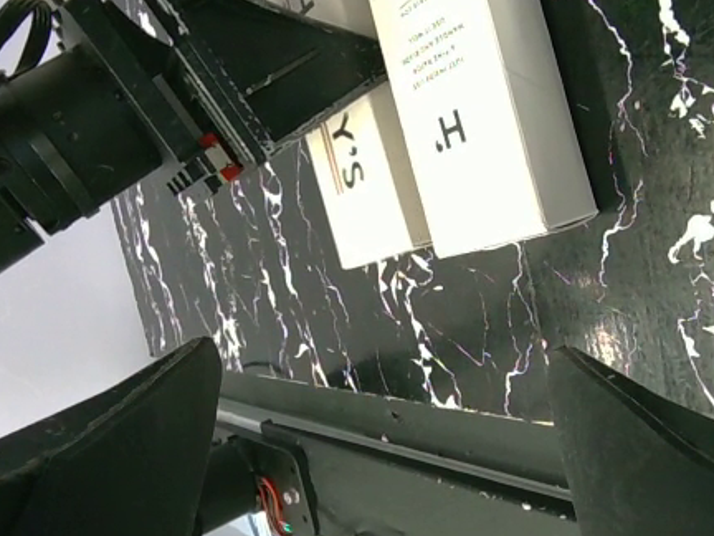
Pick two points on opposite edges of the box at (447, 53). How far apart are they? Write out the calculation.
Actual span: about 6.2 cm
Edge pixels: (388, 69), (546, 27)
Span in the image = sqrt((546 - 388)^2 + (69 - 27)^2) = 163 px
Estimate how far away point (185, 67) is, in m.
0.224
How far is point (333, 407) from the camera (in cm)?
46.4
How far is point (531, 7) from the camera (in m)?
0.224
